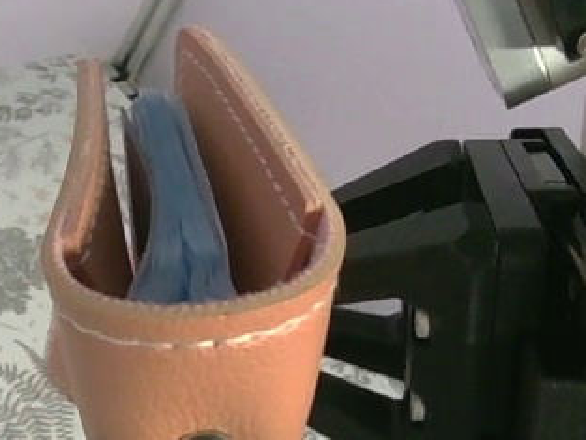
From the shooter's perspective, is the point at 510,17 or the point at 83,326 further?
the point at 510,17

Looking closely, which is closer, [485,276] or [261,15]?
[485,276]

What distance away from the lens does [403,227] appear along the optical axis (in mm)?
179

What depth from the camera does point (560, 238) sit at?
172 mm

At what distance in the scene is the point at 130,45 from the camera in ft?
3.019

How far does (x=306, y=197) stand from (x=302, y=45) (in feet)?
2.504

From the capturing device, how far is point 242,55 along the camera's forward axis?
0.862 meters

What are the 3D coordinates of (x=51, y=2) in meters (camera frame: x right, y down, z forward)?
(-0.233, -0.209, 0.768)

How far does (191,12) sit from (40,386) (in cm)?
46.7

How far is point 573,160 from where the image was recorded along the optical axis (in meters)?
0.202

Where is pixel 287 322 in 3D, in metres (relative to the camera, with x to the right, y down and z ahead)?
(-0.001, 0.008, 0.063)

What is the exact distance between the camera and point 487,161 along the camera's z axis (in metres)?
0.202

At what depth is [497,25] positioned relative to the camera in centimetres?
16.5

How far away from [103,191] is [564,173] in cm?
14.2

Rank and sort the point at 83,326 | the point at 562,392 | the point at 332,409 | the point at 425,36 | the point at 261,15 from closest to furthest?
the point at 83,326
the point at 562,392
the point at 332,409
the point at 425,36
the point at 261,15

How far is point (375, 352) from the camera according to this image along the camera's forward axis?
0.220m

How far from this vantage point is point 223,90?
9.6 cm

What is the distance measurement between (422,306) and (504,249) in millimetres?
20

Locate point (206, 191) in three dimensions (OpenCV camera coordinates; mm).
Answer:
(-9, -3, 87)

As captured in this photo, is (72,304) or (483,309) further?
(483,309)

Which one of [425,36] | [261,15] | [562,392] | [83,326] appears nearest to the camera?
[83,326]

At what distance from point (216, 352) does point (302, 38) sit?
0.781 m
